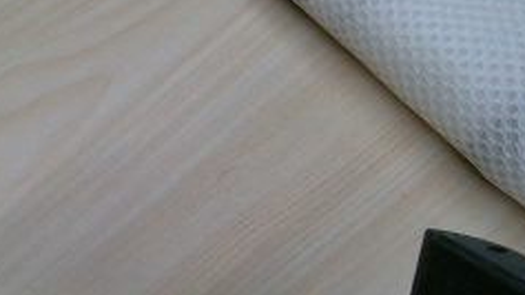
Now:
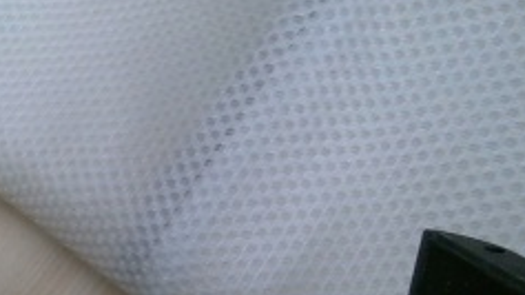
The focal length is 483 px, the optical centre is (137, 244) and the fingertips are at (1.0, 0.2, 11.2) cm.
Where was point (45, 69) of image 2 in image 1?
out of view
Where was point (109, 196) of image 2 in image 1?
[485, 71]
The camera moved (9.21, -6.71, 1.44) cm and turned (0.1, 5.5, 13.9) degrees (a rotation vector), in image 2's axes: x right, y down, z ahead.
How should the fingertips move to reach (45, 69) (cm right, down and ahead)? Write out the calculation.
In image 1: out of view, so can't triangulate
Estimated depth: about 16.9 cm
Right of the camera = (x - centre x) * depth / focal length = (45 - 137) * 16.9 / 483 = -3.2 cm
Down from the camera = (y - centre y) * depth / focal length = (69 - 244) * 16.9 / 483 = -6.1 cm
Offset = (right, down, depth) - fingertips = (-3.2, -6.1, 16.9) - (1.0, 0.2, 11.2) = (-4.2, -6.3, 5.7) cm
Is that point where the fingertips would close? no
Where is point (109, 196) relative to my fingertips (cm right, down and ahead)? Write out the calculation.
In image 1: (485, 71)
Lens distortion: small
Corrected for the turn = (485, 71) rotated by (-0.1, -5.5, -13.9) degrees = (372, 13)
Shift in x = 372 - 109 = 263 px
Pixels from centre = 372 - 137 = 235 px
Depth = (focal length * move right - pixels from centre * move ahead) / shift = (483 * 9.21 - 235 * 1.44) / 263 = (4448.43 - 338.4) / 263 = 4110.03 / 263 = 15.6 cm
Right of the camera = (x - centre x) * depth / focal length = (109 - 137) * 15.6 / 483 = -0.9 cm
Down from the camera = (y - centre y) * depth / focal length = (196 - 244) * 15.6 / 483 = -1.6 cm
Offset = (right, down, depth) - fingertips = (-0.9, -1.6, 15.6) - (1.0, 0.2, 11.2) = (-1.9, -1.8, 4.4) cm
Is that point where the fingertips would close? no
